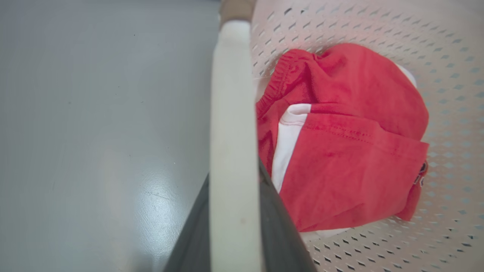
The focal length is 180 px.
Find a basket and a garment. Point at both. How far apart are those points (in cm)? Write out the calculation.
Basket: at (412, 244), depth ~ 17.3 cm
Garment: at (357, 112), depth ~ 14.1 cm
Offset in the image plane ~ 15.5 cm
Depth offset = 17.3 - 14.1 = 3.2 cm
Distance = sqrt(offset in the image plane**2 + depth offset**2) = sqrt(15.5**2 + 3.2**2) = 15.8 cm
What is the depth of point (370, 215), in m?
0.151
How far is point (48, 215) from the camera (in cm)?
15.6
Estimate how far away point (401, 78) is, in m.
0.160
